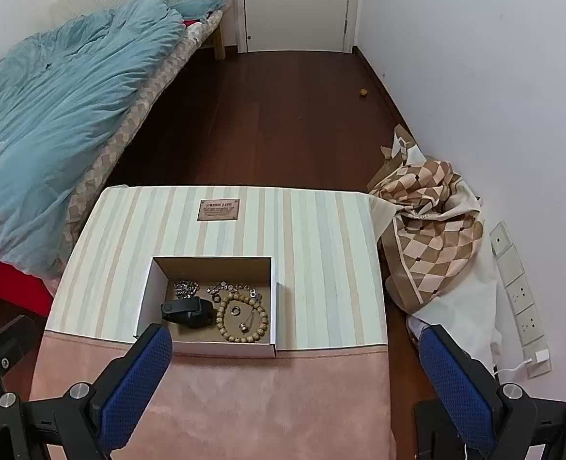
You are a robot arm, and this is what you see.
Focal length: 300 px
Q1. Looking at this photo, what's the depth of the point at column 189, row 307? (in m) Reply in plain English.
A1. Looks like 0.372 m.

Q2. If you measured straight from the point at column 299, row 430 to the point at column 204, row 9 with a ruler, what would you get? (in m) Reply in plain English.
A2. It comes to 2.009 m.

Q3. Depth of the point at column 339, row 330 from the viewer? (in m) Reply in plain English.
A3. The camera is 0.402 m from the point at column 339, row 330.

